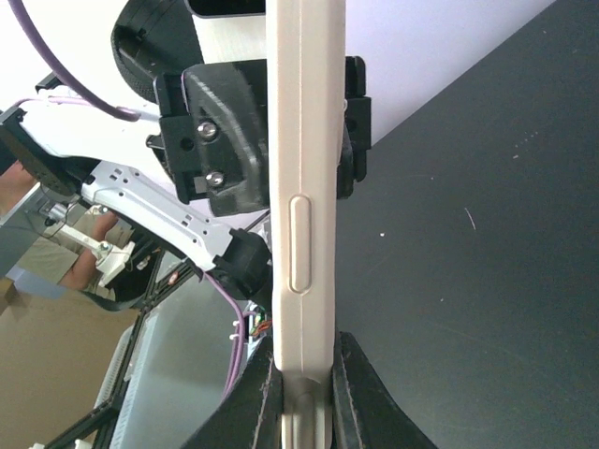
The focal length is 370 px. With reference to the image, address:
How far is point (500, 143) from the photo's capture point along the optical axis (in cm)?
49.7

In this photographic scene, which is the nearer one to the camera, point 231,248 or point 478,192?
point 478,192

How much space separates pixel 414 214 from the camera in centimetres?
52.9

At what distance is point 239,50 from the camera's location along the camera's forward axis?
0.17 metres

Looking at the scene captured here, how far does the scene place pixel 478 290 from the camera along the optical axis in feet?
1.27

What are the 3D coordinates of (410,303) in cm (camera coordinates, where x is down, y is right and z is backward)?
(9.3, 13.7, -43.9)

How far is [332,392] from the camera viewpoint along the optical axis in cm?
7.4

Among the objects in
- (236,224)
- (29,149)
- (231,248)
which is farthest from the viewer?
(236,224)

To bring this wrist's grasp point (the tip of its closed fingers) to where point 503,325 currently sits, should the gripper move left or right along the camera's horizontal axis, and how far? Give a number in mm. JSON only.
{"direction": "right", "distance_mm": 196}

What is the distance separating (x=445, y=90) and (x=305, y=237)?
28.33 inches

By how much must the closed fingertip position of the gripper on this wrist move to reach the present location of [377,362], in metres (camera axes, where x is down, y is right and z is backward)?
(0.124, 0.091, -0.324)

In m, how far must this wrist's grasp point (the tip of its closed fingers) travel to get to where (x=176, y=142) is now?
0.13

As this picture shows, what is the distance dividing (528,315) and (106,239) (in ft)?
5.11

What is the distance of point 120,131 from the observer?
33.7 cm

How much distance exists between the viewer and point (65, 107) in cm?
36.5

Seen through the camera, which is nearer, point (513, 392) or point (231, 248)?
point (513, 392)

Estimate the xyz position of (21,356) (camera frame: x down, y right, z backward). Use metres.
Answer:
(0.741, -1.547, -2.045)

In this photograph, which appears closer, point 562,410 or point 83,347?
point 562,410

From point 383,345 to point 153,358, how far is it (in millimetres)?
596

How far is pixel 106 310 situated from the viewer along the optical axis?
65.61 inches

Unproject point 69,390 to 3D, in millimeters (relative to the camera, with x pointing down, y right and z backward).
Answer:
(974, -1336, -2139)

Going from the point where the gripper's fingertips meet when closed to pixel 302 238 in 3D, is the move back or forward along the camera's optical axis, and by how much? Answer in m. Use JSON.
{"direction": "back", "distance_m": 0.032}

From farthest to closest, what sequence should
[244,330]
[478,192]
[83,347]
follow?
[83,347]
[244,330]
[478,192]

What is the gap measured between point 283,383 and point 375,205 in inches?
21.91

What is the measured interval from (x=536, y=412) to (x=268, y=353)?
314 mm

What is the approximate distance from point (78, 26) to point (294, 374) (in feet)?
2.38

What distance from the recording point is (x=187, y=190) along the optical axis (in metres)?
0.19
